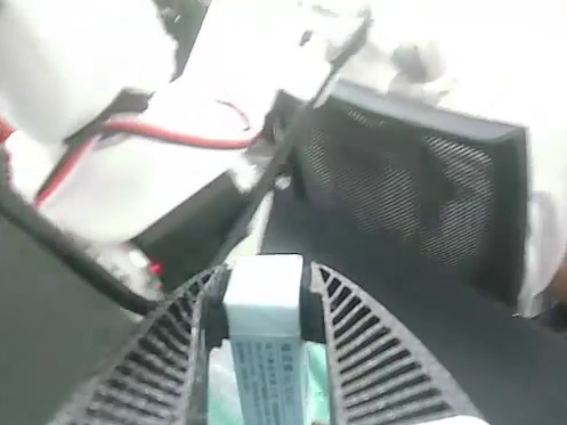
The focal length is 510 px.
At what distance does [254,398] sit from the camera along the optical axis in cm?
14.0

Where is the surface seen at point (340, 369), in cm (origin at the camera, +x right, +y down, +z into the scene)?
(1.1, 3.0, 9.6)

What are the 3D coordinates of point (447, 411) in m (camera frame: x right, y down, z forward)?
(0.028, 0.034, 0.085)

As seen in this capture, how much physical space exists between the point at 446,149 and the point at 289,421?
0.33m

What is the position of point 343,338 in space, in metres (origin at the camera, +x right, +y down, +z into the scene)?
(0.012, 0.026, 0.104)

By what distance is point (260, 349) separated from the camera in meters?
0.13

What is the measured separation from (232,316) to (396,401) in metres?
0.05

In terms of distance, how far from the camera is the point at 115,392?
9.1 centimetres

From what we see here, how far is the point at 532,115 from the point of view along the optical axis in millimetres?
429

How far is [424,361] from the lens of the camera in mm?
95

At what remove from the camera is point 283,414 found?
14.2 centimetres

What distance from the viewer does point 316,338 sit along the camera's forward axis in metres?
0.13

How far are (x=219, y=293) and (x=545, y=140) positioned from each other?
391mm

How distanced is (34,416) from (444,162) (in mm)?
348

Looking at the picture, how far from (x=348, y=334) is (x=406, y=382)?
18 millimetres

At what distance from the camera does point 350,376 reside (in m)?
0.09

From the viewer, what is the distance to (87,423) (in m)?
0.08
